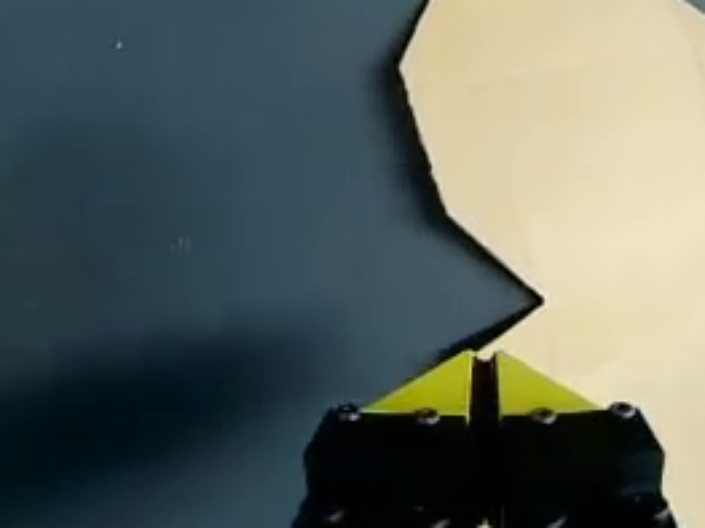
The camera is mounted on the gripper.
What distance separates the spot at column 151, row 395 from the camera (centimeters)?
The camera is 15.9 centimeters from the spot at column 151, row 395.
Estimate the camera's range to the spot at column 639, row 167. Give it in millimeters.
244 millimeters, roughly.
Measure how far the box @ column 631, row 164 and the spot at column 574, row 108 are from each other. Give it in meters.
Around 0.042 meters, point to point.
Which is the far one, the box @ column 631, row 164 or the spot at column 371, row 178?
My answer is the box @ column 631, row 164.
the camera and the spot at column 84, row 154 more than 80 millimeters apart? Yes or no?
Yes
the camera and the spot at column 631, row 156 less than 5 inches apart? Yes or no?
No
